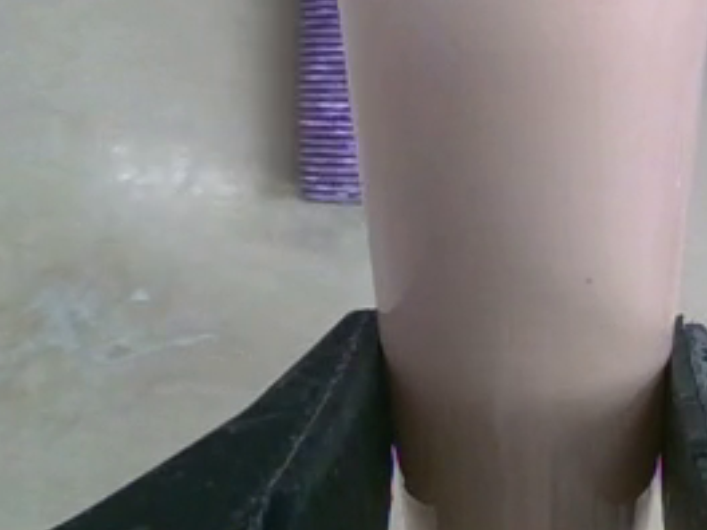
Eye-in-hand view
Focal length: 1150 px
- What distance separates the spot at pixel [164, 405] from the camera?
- around 0.303 m
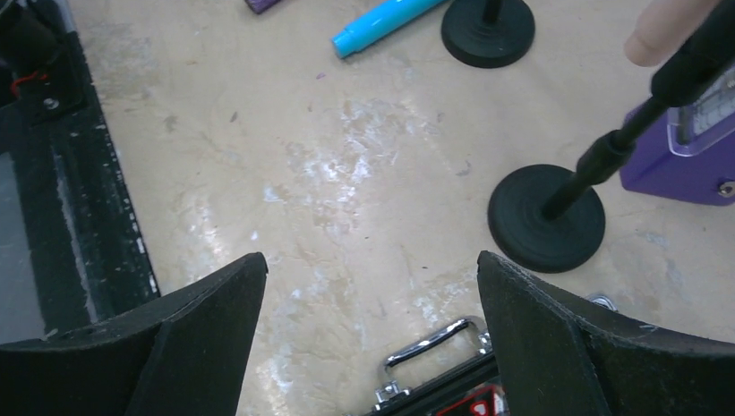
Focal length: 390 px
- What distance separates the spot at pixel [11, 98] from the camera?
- around 0.487 m
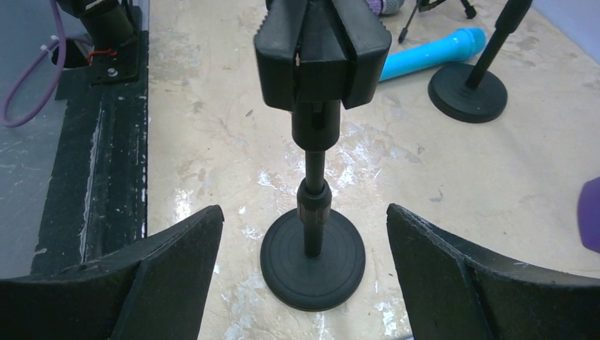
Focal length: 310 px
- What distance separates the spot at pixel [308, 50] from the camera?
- around 0.089 m
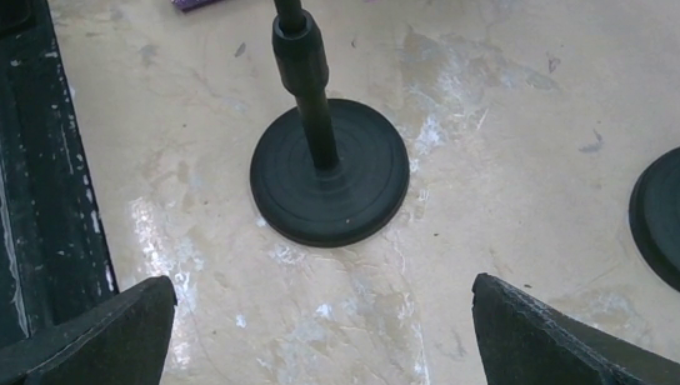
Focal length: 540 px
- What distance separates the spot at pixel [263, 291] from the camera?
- around 0.350 m
